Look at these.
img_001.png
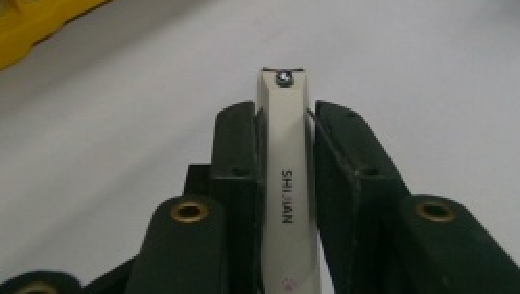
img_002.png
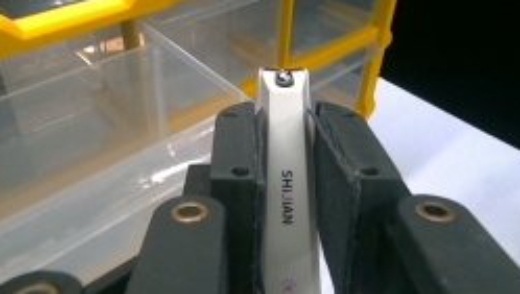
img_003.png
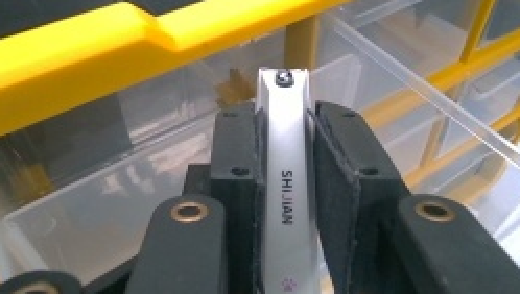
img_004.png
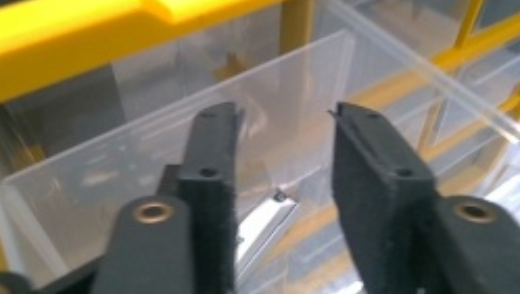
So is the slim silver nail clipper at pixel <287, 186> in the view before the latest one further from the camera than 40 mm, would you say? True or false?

True

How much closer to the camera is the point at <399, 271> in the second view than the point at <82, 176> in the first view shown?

161 mm

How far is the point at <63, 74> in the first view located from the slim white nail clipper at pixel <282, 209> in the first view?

225 mm

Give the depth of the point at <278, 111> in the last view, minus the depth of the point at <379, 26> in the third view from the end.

-259 mm

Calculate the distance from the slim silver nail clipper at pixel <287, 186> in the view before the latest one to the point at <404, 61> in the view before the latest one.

165 mm

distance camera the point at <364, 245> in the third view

80 mm

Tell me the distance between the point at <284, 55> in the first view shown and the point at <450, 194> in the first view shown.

134 mm

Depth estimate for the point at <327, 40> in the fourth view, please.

149 mm

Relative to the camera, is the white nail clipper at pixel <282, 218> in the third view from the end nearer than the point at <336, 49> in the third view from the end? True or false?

True

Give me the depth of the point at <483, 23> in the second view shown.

1161 mm

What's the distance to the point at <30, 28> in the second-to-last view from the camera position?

115 mm

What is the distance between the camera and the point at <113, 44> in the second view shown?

239 mm

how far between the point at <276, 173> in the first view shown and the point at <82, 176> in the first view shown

173 mm

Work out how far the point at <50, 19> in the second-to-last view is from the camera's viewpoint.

117 mm

